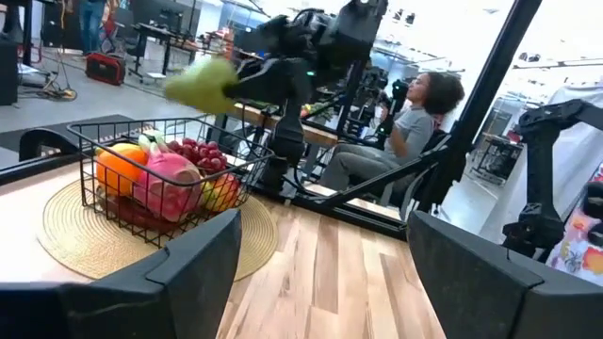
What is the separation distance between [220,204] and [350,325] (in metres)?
0.29

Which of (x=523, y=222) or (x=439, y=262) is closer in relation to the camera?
(x=439, y=262)

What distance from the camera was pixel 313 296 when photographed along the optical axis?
44.7 centimetres

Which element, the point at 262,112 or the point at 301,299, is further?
the point at 262,112

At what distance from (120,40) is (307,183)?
5.38 m

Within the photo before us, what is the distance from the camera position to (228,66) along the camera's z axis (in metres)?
0.40

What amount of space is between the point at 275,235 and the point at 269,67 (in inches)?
11.77

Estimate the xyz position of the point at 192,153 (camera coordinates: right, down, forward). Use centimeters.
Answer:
(-20.1, -3.3, 55.3)

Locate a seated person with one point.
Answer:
(409, 122)

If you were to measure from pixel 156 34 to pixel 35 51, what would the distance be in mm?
1811

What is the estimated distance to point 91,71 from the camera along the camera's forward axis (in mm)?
4353

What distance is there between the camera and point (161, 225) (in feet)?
1.50

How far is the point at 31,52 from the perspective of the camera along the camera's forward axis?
136.09 inches

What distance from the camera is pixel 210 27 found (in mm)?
5064

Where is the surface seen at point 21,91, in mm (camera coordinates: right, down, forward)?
(-2936, -835, 3146)

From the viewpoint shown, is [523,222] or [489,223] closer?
[523,222]

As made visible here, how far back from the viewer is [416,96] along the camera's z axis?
1.92 meters

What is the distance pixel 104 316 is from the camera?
0.136 feet
